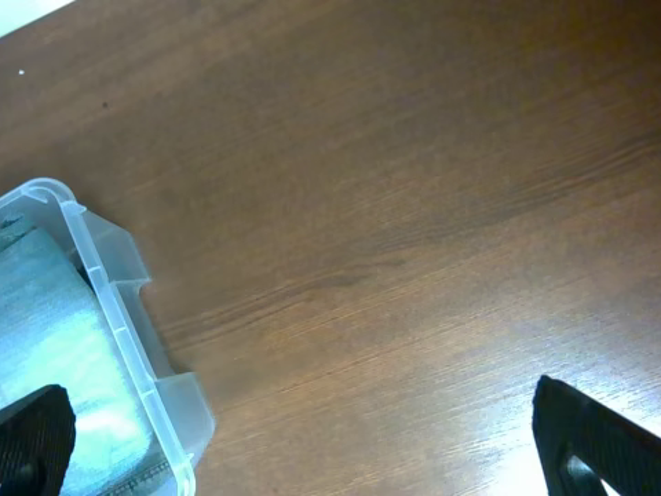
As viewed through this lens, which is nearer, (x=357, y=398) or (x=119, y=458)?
(x=119, y=458)

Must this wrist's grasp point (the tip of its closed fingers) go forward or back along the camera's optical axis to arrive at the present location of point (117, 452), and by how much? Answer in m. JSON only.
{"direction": "forward", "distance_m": 0.250}

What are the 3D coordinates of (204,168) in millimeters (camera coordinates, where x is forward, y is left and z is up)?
(467, 135, 85)

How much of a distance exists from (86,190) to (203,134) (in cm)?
14.5

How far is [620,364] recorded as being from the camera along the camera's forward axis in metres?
0.44

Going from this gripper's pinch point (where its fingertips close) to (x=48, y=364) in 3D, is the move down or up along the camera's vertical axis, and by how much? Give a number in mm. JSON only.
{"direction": "down", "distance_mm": 57}

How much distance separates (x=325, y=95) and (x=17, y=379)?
385 millimetres

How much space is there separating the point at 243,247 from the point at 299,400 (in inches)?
6.43

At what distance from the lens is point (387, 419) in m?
0.44

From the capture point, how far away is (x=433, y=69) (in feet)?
1.55

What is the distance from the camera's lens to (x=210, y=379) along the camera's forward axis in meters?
0.44

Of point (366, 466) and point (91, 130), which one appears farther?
point (91, 130)

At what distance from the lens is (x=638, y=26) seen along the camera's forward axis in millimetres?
474

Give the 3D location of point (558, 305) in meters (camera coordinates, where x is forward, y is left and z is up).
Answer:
(0.447, -0.215, -0.054)

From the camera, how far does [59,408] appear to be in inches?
3.37

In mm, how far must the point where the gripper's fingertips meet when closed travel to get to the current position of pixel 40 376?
325

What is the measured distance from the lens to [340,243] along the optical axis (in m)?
0.46

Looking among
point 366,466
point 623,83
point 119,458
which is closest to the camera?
point 119,458

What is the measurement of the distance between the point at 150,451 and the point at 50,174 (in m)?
0.32

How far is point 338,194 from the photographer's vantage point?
0.46 metres

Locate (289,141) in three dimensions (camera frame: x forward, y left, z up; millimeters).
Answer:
(469, 44, 112)

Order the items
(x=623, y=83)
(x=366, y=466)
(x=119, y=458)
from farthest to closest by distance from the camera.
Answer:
(x=623, y=83) → (x=366, y=466) → (x=119, y=458)

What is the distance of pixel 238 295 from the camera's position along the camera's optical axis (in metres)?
0.45

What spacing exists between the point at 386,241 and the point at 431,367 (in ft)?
0.42

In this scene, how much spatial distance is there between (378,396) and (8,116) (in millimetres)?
514

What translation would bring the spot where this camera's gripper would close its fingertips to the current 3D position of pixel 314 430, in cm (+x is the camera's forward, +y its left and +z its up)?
(34.3, 0.6, -14.4)
